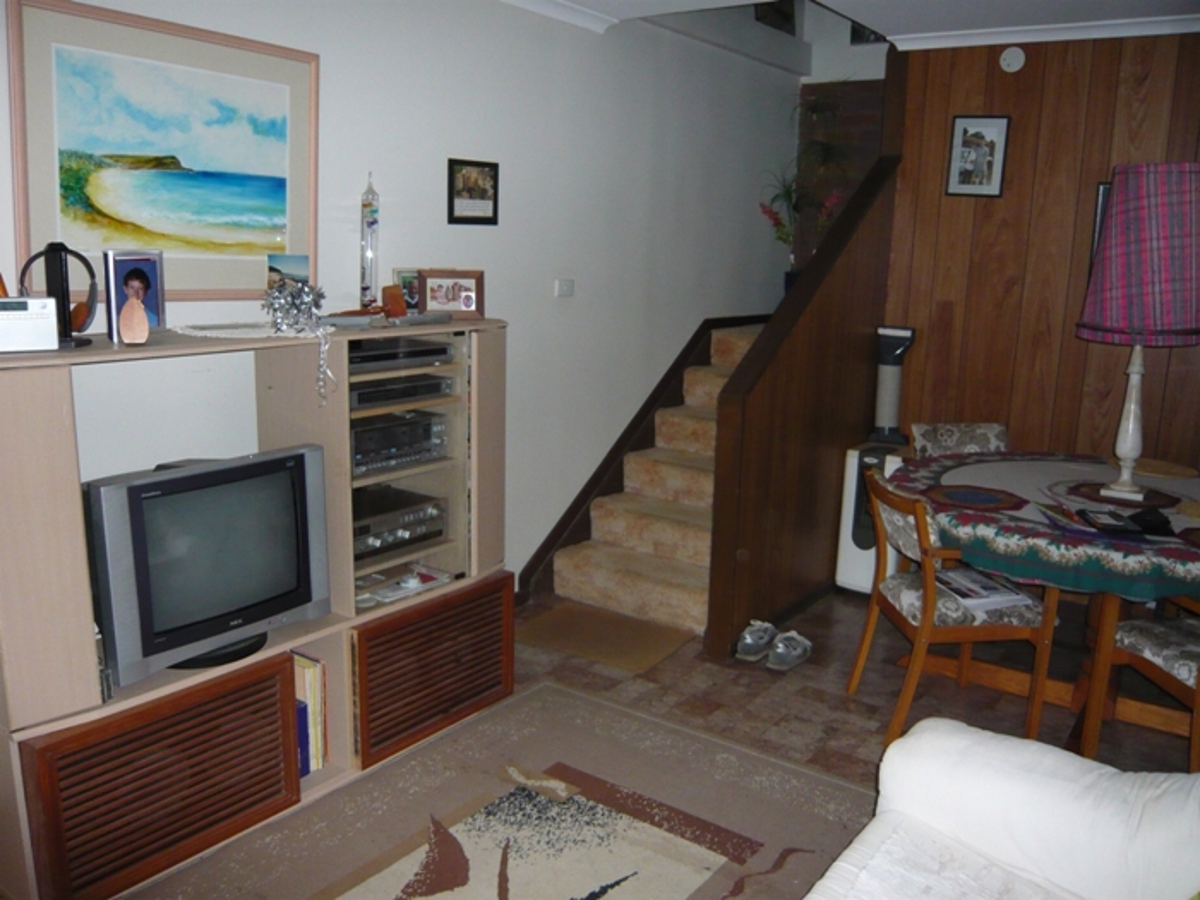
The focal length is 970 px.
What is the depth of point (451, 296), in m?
3.287
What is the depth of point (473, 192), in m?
3.555
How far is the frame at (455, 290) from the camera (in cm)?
330.2
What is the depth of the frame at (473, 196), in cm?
356.5
